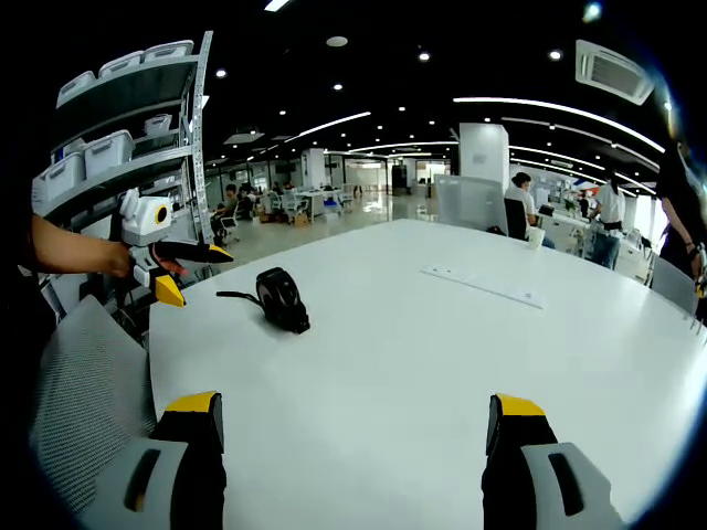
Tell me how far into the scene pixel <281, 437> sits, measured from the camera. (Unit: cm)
Roughly 18.1 cm from the viewpoint.
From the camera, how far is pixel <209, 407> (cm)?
Approximately 7.4 cm.
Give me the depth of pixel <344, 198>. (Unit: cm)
Pixel <344, 198> sits about 494.8 cm away.
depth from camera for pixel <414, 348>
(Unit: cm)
About 29.9 cm.
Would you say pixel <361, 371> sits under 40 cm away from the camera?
Yes.
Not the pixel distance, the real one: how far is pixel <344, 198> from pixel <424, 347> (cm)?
I get 506.1 cm.
